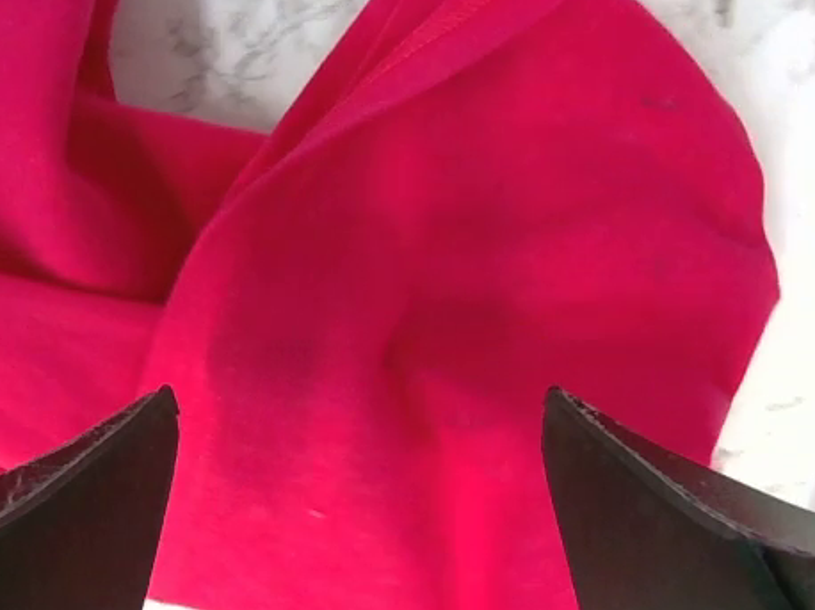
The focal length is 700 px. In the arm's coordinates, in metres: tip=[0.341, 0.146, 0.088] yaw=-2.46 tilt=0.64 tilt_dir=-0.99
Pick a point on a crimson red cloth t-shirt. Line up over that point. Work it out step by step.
Crimson red cloth t-shirt: pixel (502, 205)
Spot straight below the gripper: (346, 347)
Gap right in the image ≈ 0.046 m
Gap up in the image ≈ 0.038 m
Image right, in the arm's axes = (cos(yaw), sin(yaw)) = (cos(-2.46), sin(-2.46)) = (-0.777, -0.630)
Image up, in the arm's axes = (-sin(yaw), cos(yaw)) = (0.630, -0.777)
Move = gap right × image right + gap up × image up = 0.046 × (-0.777, -0.630) + 0.038 × (0.630, -0.777) = (-0.012, -0.059) m
New position = tip + move = (0.341, 0.146) + (-0.012, -0.059) = (0.329, 0.087) m
Length of the move = √((-0.012)² + (-0.059)²) = 0.060 m
Lined up to begin with (within 0.02 m)? 0.060 ≥ 0.02, so no
